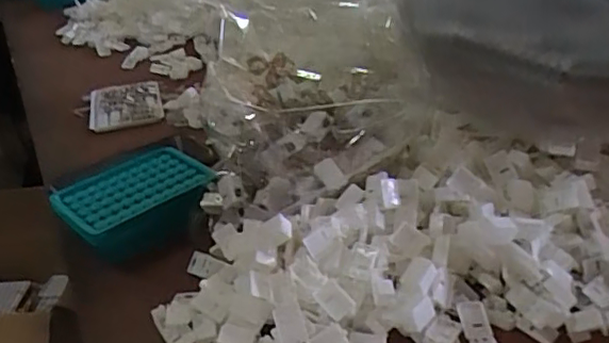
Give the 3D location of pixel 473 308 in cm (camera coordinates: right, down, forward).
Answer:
(12.6, 10.2, 45.1)

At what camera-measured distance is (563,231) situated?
1.615ft

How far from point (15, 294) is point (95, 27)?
2.557 feet

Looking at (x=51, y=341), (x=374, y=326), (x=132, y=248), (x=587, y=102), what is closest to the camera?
(x=374, y=326)

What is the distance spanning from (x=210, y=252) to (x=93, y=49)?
2.382ft

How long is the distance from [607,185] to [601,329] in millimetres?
145

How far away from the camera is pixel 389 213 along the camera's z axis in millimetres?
500

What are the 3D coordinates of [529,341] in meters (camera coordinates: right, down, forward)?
(0.165, 0.124, 0.444)

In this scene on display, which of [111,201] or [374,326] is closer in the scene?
[374,326]

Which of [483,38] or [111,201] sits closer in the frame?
[483,38]

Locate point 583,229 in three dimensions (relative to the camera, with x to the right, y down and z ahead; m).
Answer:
(0.234, 0.049, 0.508)

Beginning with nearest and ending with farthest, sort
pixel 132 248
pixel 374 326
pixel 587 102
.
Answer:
pixel 374 326, pixel 587 102, pixel 132 248

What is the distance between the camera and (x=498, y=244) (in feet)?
1.509

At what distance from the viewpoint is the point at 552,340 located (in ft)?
1.428

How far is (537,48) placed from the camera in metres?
0.496

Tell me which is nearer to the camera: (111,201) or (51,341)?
(111,201)

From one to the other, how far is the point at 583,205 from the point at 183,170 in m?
0.366

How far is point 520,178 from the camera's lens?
1.691ft

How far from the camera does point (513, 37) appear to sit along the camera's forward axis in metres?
0.503

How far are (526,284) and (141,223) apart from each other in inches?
13.08

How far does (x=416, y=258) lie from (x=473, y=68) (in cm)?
18.9

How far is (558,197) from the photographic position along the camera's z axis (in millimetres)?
502

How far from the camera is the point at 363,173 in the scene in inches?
20.34
